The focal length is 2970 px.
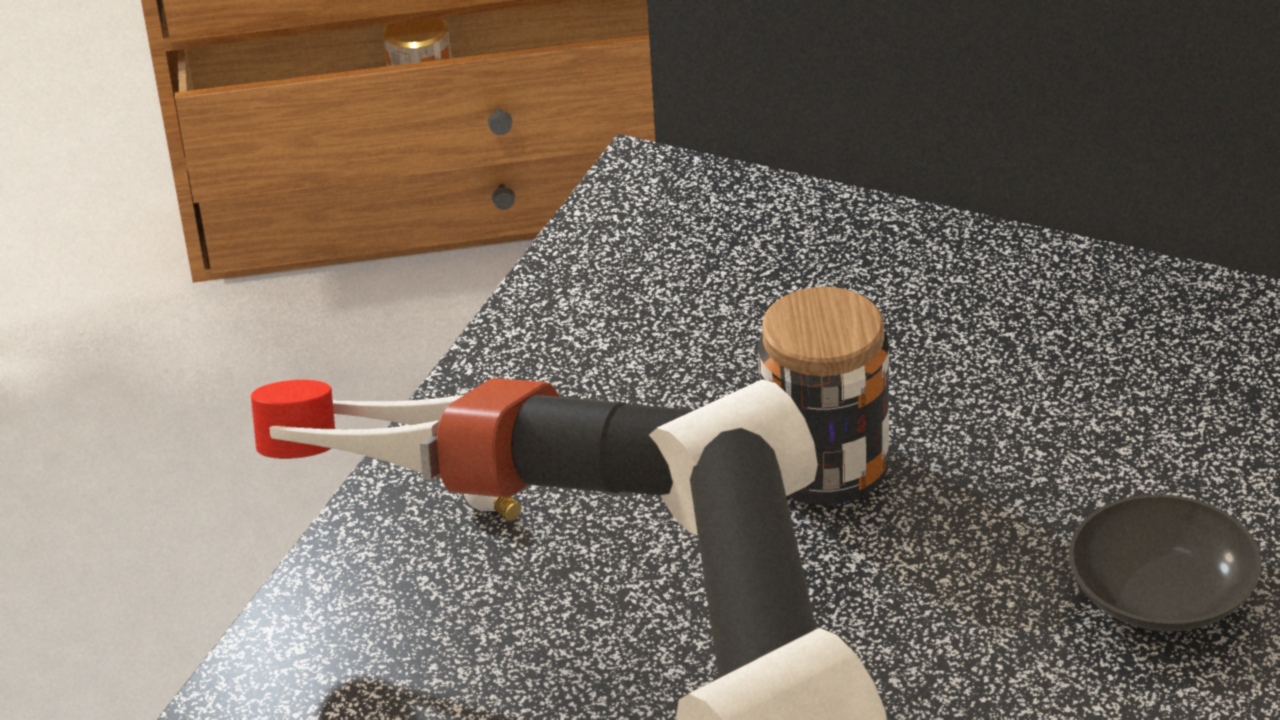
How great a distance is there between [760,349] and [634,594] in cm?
17.9

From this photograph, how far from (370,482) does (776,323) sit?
30.5 cm

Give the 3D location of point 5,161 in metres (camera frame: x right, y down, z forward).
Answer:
(-0.790, -0.247, 3.702)

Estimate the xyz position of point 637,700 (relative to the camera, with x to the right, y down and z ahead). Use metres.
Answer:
(-0.002, 0.211, 1.844)

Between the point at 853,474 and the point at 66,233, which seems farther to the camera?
the point at 66,233

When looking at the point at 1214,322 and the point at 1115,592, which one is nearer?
the point at 1115,592

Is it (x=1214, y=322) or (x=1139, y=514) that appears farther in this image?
(x=1214, y=322)

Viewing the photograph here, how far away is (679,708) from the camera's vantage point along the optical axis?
54.80 inches

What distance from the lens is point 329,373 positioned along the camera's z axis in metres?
3.341

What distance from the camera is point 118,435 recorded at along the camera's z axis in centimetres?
327.5

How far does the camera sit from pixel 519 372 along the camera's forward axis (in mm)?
2101

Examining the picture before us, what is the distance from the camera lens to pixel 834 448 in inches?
76.24

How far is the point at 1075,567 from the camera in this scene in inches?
73.78

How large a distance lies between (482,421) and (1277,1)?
70.8 cm

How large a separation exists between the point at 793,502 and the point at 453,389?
269mm

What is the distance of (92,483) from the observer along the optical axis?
10.546 ft

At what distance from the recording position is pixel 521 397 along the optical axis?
1783mm

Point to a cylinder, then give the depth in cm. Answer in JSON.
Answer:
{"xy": [293, 413], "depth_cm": 183.6}
